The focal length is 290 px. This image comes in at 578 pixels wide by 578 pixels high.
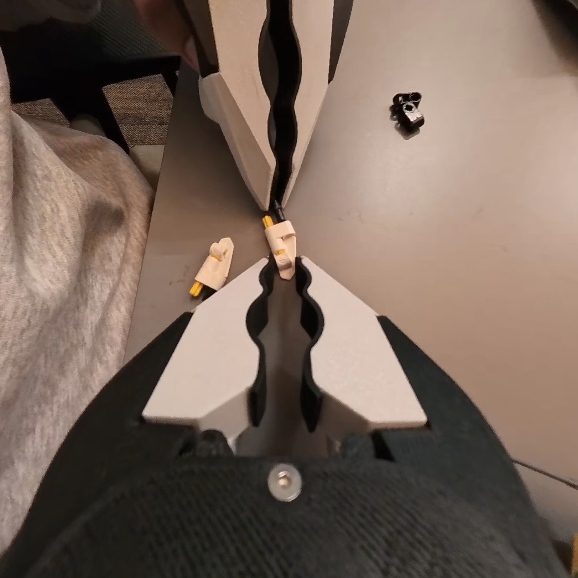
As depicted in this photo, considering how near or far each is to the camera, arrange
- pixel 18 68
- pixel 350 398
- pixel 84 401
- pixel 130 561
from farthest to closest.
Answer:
pixel 18 68, pixel 84 401, pixel 350 398, pixel 130 561

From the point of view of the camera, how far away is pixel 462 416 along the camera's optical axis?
6.5 centimetres

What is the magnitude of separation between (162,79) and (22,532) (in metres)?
1.421

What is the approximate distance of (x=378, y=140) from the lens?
0.172 metres

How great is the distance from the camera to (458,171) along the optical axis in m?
0.164

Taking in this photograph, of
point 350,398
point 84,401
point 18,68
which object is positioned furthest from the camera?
point 18,68

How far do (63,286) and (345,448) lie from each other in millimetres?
144

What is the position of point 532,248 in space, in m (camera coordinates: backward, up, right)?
(-0.150, 0.021, 0.127)

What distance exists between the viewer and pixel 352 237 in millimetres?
158

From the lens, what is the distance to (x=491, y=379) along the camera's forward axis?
0.136m

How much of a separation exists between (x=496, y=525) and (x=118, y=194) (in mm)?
236

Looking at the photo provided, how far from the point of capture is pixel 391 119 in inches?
6.91

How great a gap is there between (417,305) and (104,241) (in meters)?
0.182

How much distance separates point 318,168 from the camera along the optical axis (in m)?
0.170

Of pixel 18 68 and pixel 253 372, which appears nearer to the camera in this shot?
pixel 253 372

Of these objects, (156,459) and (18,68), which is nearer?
(156,459)

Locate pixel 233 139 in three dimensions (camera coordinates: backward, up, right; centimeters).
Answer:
(-12.9, 6.8, -2.5)

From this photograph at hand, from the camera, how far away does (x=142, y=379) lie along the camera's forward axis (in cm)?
7.2

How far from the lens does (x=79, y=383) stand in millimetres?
146

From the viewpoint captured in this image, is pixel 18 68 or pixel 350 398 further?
pixel 18 68

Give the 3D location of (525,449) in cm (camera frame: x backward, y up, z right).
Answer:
(-12.8, -7.0, 10.4)

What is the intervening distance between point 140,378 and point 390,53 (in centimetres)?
23.8

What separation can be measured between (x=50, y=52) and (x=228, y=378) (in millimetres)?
343
